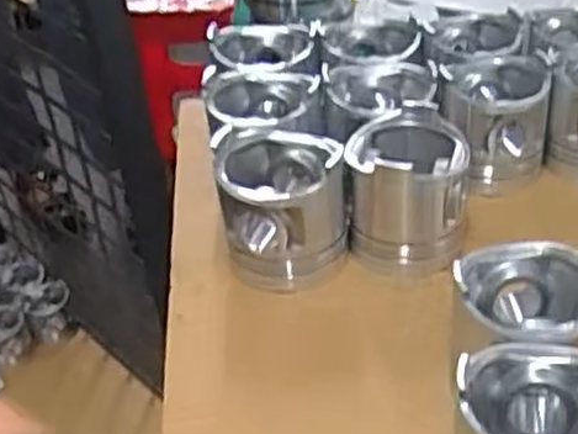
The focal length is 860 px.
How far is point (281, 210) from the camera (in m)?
0.548
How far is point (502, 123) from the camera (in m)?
0.640
